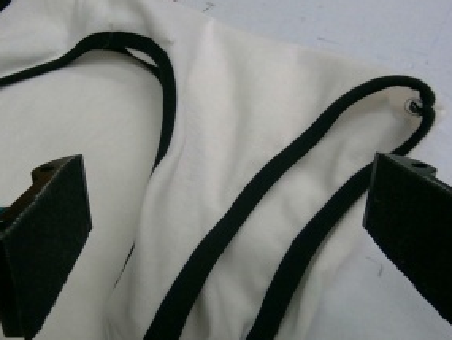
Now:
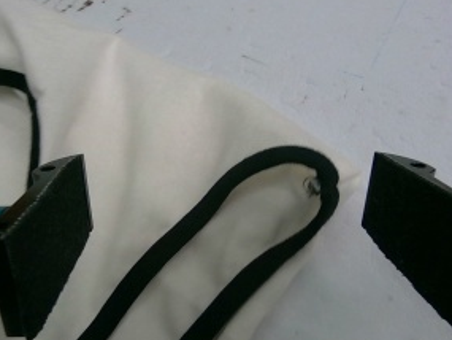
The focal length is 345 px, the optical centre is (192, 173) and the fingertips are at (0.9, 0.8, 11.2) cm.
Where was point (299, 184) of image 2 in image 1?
[401, 106]
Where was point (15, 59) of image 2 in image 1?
[137, 23]
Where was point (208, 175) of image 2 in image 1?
[311, 111]
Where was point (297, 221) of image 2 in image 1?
[398, 137]
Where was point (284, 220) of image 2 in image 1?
[387, 136]
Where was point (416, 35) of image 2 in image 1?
out of view
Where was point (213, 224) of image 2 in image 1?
[323, 144]
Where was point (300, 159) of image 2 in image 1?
[403, 83]
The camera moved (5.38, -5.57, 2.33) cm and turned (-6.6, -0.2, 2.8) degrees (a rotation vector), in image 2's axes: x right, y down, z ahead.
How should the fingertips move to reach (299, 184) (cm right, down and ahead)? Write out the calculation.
Match in image 1: (401, 106)
Lens distortion: small
With the camera's turn undone = (401, 106) rotated by (6.6, 0.2, -2.8) degrees = (405, 53)
Parallax in y = 53 - 184 = -131 px
Pixels from centre = 53 - 173 = -120 px
Depth = (focal length * move down - pixels from centre * move ahead) / parallax = (345 * (-5.57) - (-120) * 2.33) / (-131) = (-1921.65 - (-279.6)) / (-131) = -1642.05 / (-131) = 12.5 cm
Right of the camera = (x - centre x) * depth / focal length = (299 - 192) * 12.5 / 345 = 3.9 cm
Down from the camera = (y - centre y) * depth / focal length = (184 - 173) * 12.5 / 345 = 0.4 cm
From the fingertips = (right, down, depth) - fingertips = (3.9, 0.4, 12.5) - (0.9, 0.8, 11.2) = (3.0, -0.4, 1.3) cm
Is that point where the fingertips would close? maybe
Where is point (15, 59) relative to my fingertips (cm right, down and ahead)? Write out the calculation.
Match in image 1: (137, 23)
Lens distortion: small
With the camera's turn undone = (137, 23) rotated by (6.6, 0.2, -2.8) degrees = (126, -24)
Parallax in x = 126 - 15 = 111 px
Pixels from centre = 126 - 192 = -66 px
Depth = (focal length * move right - pixels from centre * move ahead) / parallax = (345 * 5.38 - (-66) * 2.33) / 111 = (1856.1 - (-153.78)) / 111 = 2009.88 / 111 = 18.1 cm
Right of the camera = (x - centre x) * depth / focal length = (15 - 192) * 18.1 / 345 = -9.3 cm
Down from the camera = (y - centre y) * depth / focal length = (59 - 173) * 18.1 / 345 = -6.0 cm
From the fingertips = (right, down, depth) - fingertips = (-9.3, -6.0, 18.1) - (0.9, 0.8, 11.2) = (-10.2, -6.8, 6.9) cm
Is that point where the fingertips would close? no
